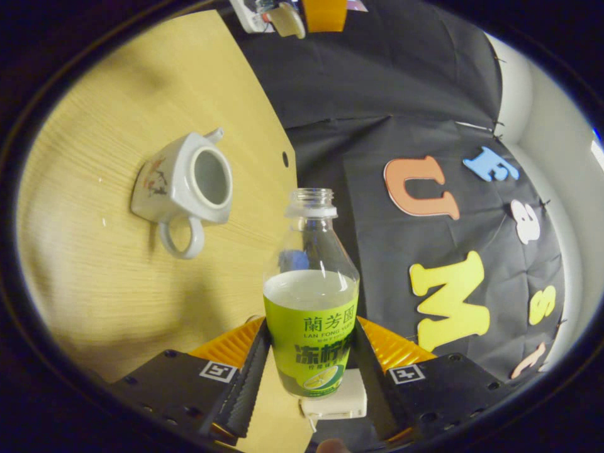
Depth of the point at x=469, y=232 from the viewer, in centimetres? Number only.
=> 57.3
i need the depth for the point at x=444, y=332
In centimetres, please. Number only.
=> 43.8
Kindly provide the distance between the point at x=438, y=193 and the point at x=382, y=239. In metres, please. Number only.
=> 0.348
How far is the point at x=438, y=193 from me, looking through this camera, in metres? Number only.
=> 0.666
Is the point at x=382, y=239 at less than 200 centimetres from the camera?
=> Yes.
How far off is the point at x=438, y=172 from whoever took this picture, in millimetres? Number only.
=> 706
